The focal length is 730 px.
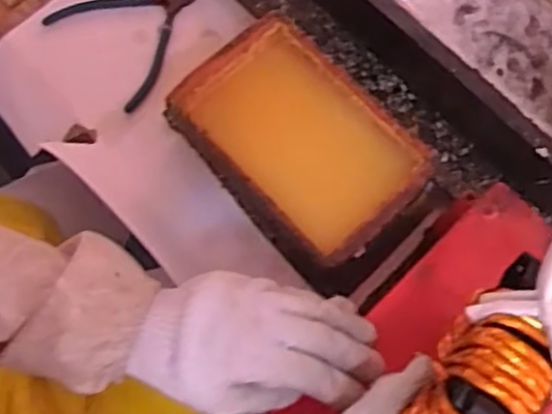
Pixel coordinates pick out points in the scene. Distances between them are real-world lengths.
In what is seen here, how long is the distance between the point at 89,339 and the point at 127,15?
36.2 cm

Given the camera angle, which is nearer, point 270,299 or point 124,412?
point 270,299

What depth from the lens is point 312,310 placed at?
18.91 inches

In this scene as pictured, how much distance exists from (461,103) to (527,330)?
0.329 metres

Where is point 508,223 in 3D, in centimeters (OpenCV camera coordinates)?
(17.0, 1.2, 53.6)

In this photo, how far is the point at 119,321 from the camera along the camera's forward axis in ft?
1.483

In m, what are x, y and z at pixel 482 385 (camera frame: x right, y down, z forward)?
(0.102, 0.087, 0.369)

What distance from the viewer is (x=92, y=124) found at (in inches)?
26.42

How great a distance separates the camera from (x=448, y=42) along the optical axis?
60.8 centimetres

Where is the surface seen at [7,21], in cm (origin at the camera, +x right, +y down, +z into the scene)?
(-26.2, -18.1, 70.9)

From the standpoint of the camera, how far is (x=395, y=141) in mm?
610

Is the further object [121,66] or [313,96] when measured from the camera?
[121,66]

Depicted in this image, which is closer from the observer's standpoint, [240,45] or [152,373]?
[152,373]

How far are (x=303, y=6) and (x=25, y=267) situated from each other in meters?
0.380

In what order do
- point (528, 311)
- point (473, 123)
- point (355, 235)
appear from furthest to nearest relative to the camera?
point (473, 123), point (355, 235), point (528, 311)

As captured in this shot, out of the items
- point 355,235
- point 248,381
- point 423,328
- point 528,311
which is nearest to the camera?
point 528,311

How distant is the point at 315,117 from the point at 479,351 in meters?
0.298

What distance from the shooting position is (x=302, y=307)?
479mm

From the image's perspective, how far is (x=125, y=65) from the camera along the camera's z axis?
689 millimetres

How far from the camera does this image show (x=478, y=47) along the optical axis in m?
0.606

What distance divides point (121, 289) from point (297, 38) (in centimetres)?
28.5

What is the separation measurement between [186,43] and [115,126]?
4.24 inches

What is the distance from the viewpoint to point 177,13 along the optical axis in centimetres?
69.8
